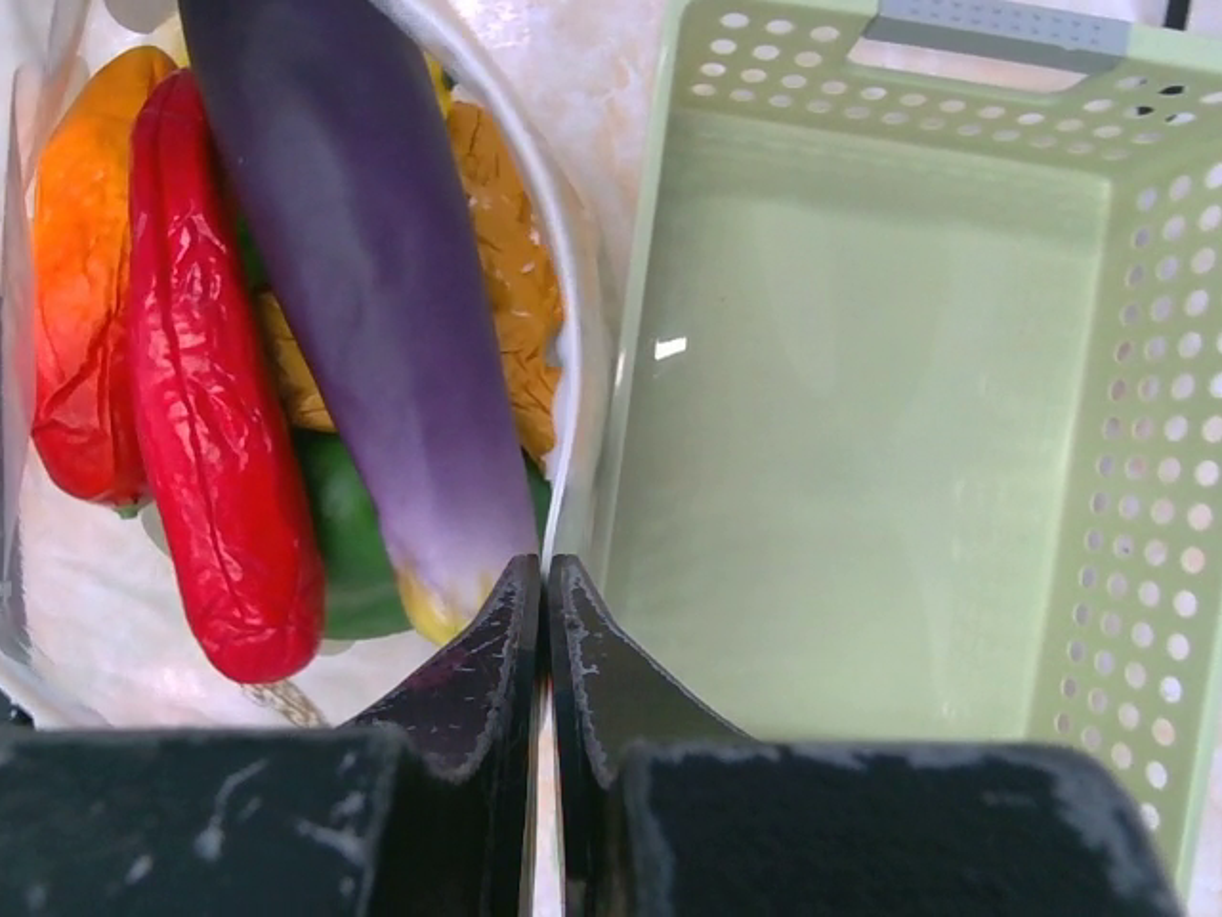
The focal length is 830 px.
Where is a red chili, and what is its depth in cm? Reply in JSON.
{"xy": [212, 428], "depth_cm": 17.1}
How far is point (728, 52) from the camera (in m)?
0.28
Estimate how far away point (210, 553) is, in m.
0.17
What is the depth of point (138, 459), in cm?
18.8
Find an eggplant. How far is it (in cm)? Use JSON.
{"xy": [308, 65], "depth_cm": 16.4}
